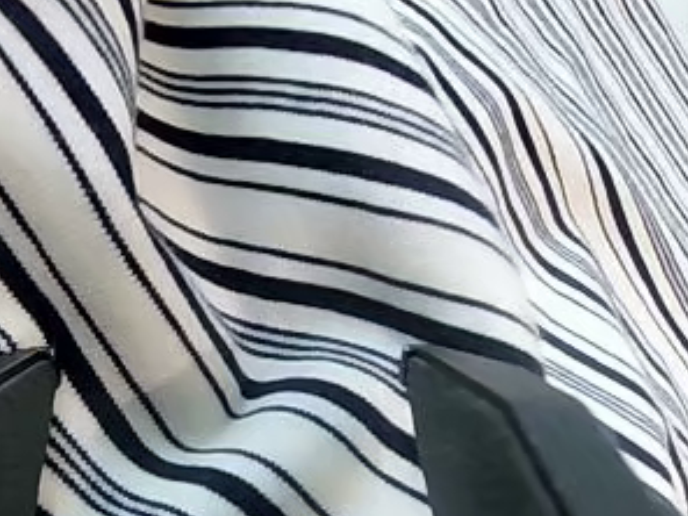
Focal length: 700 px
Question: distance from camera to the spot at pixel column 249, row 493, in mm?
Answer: 97 mm

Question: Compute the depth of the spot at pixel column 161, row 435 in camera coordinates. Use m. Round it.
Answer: 0.10 m

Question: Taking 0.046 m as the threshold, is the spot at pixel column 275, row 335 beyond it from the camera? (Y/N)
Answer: Y

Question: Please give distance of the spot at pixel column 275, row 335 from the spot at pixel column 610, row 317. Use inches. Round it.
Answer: 4 in

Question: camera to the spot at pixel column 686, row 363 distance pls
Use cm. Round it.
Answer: 21 cm

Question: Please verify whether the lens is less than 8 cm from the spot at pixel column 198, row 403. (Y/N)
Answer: N

